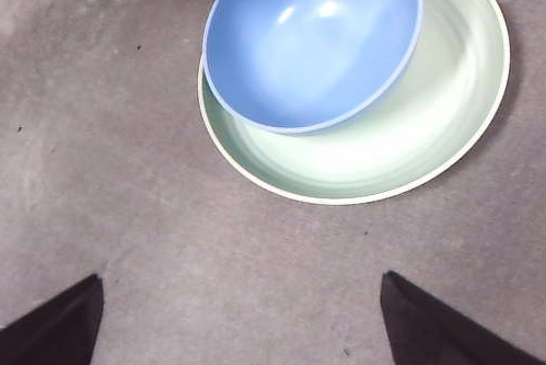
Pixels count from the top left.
**Question:** The gripper tips — how far from the blue bowl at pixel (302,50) (metres)? Round it.
**Answer:** Distance from the fingertips to the blue bowl: 0.27 m.

**Question:** Need the left-right offset of the green plate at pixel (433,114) wrt the fingertips. Report lengths in metres. Round it.
**Answer:** The left/right displacement of the green plate relative to the tool tip is 0.12 m right.

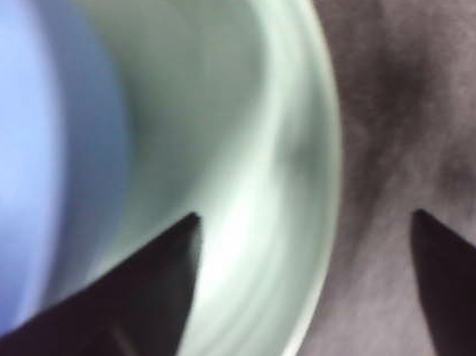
**Question:** The gripper tips — how far from the blue bowl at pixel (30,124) (metres)? Round it.
**Answer:** Distance from the fingertips to the blue bowl: 0.11 m.

